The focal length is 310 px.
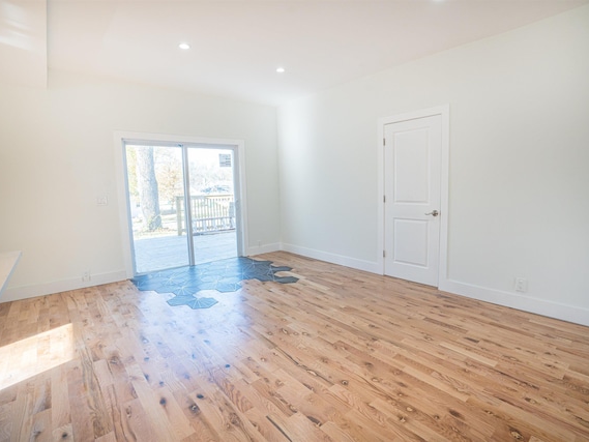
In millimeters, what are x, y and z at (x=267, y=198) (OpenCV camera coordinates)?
(-522, -444, 5999)

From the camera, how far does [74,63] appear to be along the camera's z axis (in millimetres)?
3677

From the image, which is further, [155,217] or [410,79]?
[155,217]

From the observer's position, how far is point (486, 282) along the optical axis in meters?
3.35

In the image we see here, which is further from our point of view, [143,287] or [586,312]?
[143,287]

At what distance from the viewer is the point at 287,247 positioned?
20.2 ft

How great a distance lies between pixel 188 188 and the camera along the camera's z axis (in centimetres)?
514

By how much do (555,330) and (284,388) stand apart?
8.08 ft

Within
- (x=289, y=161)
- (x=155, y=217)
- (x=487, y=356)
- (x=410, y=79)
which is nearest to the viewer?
(x=487, y=356)

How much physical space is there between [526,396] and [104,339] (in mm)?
3263

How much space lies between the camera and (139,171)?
184 inches

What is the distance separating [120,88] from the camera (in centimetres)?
432

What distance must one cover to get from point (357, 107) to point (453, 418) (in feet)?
12.8

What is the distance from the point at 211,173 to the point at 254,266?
180cm

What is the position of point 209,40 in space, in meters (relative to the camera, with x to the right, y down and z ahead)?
(-0.85, -1.81, 3.11)

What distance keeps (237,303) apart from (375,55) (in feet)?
10.8

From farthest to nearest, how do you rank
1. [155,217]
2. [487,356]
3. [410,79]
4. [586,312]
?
[155,217]
[410,79]
[586,312]
[487,356]

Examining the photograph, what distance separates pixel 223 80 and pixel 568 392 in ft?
15.6

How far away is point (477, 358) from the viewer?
7.51 ft

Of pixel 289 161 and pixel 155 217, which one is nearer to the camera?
pixel 155 217

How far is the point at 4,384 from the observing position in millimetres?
2163

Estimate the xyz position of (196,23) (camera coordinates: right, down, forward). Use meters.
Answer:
(-0.88, -1.77, 2.77)

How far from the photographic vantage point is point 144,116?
455cm
